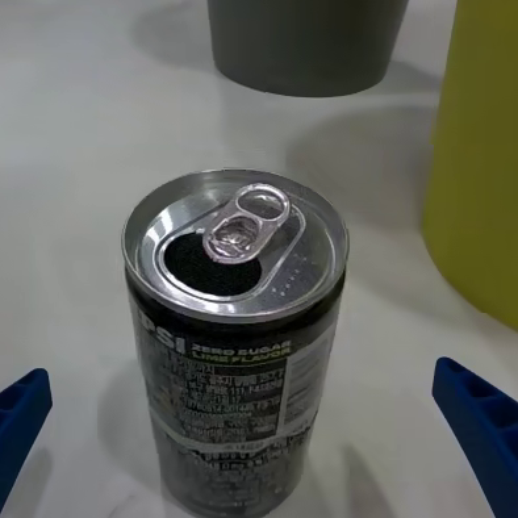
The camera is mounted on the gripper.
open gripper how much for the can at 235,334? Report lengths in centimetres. Around 4.9 centimetres
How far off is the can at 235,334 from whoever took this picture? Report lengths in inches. Around 4.1 inches
